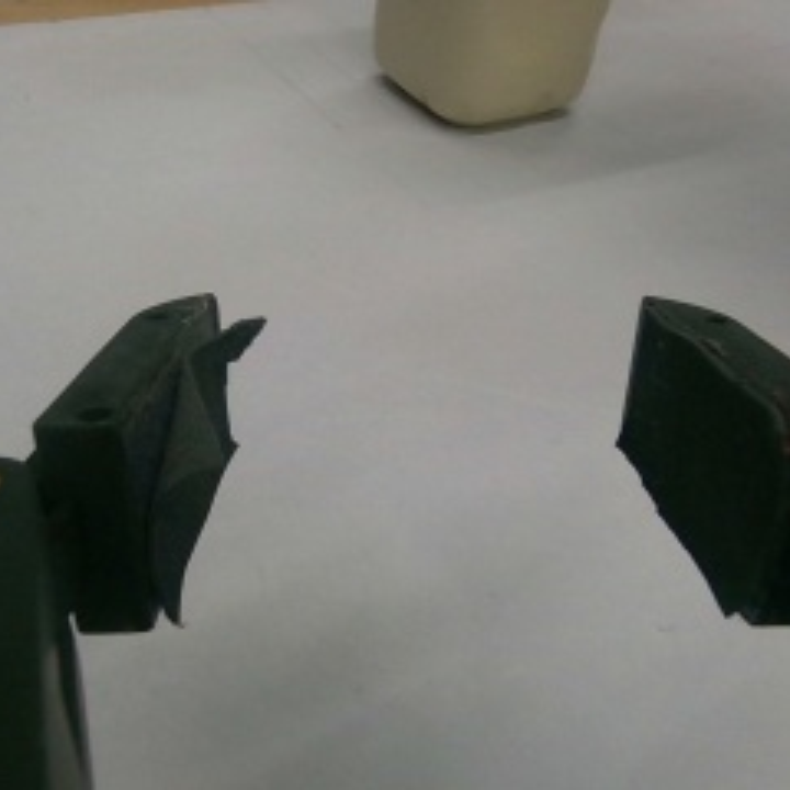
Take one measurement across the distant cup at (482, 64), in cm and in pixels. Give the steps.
Actual span ≈ 9.3 cm
Edge pixels: (380, 64), (590, 64)
Span in the image = 590 - 380 = 210 px
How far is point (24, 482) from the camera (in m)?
0.074
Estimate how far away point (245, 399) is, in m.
0.192
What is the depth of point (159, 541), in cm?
8.3
